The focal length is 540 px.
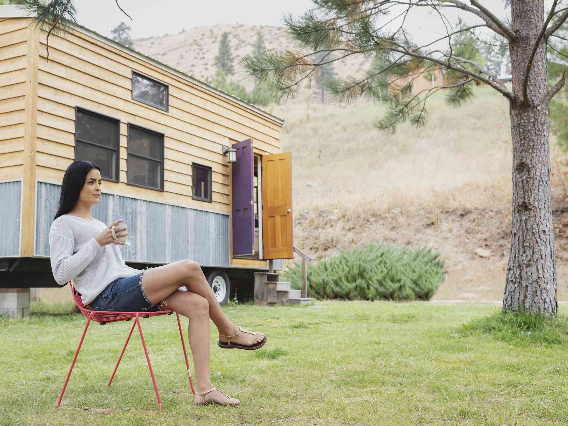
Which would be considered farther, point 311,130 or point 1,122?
point 311,130

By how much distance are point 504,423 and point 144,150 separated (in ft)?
21.4

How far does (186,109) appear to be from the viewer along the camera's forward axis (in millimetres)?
8669

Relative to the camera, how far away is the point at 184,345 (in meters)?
2.94

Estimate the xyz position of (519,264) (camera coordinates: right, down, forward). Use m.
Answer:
(2.16, 0.47, 4.95)

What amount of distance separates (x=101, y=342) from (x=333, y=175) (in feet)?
67.3

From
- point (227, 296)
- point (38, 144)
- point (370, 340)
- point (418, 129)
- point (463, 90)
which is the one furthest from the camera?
point (418, 129)

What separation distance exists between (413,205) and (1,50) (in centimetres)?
1482

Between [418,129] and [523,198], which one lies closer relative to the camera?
[523,198]

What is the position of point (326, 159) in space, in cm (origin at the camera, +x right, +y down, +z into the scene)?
(221, -275, 2788)

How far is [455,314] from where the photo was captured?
23.2 feet

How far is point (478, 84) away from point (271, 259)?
4.74 meters

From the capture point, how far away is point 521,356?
12.8ft

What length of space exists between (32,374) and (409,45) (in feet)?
15.1

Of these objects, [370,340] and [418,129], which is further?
[418,129]

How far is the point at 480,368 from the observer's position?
3526 millimetres

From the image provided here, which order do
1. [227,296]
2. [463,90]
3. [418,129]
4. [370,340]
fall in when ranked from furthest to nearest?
[418,129] > [227,296] > [463,90] > [370,340]

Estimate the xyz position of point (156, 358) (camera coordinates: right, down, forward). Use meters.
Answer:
(-0.98, 1.11, 4.15)

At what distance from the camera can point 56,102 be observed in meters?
6.52

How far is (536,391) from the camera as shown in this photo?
9.68ft

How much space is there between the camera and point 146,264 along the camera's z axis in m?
7.82

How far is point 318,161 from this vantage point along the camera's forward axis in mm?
27769

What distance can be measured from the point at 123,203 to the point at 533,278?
5.12m
